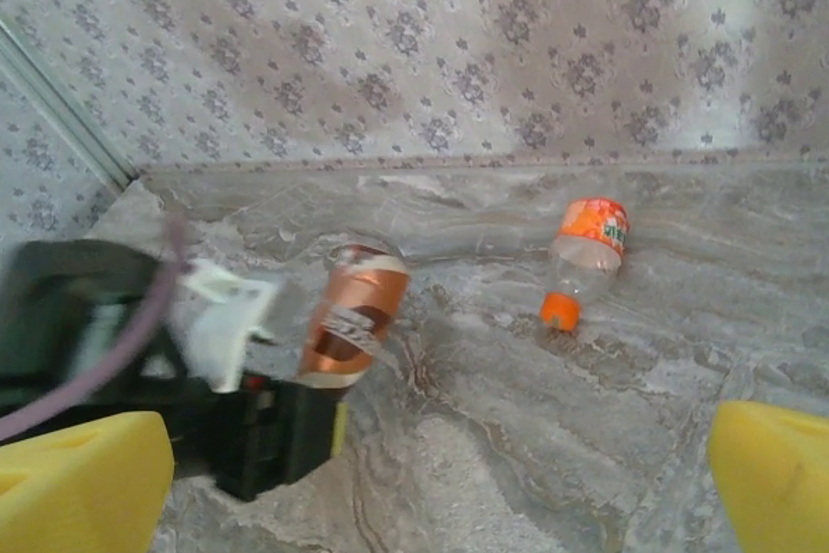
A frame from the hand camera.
<question>Toward which side of the photo does the orange label have to be moved to sit in line with the gripper?</question>
<answer>left</answer>
<question>So in this frame, is the gripper off to the right or the left of the bottle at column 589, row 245?</question>
<answer>left</answer>
